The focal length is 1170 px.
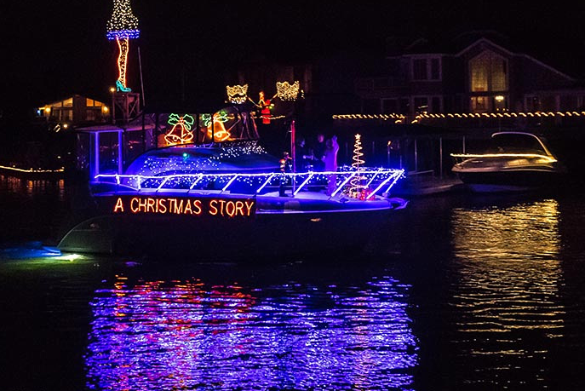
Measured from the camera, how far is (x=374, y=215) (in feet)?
73.0

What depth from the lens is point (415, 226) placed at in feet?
102

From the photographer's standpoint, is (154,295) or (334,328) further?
(154,295)

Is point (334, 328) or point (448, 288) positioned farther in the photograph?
point (448, 288)

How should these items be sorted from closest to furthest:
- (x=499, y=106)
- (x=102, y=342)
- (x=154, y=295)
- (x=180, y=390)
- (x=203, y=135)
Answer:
(x=180, y=390), (x=102, y=342), (x=154, y=295), (x=203, y=135), (x=499, y=106)

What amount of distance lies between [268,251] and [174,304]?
12.7 feet

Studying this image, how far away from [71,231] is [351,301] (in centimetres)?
755

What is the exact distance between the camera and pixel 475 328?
16.2 meters

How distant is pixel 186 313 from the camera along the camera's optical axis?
17823 mm

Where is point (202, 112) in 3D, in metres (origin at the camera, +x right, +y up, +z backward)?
(-1.86, 1.72, -24.09)

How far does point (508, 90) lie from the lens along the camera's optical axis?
79000mm

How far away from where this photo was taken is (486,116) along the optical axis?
74408 millimetres

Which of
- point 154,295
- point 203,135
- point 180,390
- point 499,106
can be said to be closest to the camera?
point 180,390

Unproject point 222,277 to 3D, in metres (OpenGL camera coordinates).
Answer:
(-1.27, -1.49, -21.37)

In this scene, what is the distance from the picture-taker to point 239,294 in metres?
19.5

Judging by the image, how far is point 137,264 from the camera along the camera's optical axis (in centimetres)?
2317

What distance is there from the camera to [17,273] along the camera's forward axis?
22426 millimetres

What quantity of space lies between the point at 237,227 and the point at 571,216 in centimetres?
1453

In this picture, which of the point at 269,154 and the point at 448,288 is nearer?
the point at 448,288

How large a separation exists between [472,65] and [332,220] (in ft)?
196

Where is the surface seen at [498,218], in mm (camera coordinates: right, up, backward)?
(5839, -652, -33127)

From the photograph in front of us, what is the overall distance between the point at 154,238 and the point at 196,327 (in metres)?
6.30

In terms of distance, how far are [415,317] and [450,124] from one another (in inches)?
2310
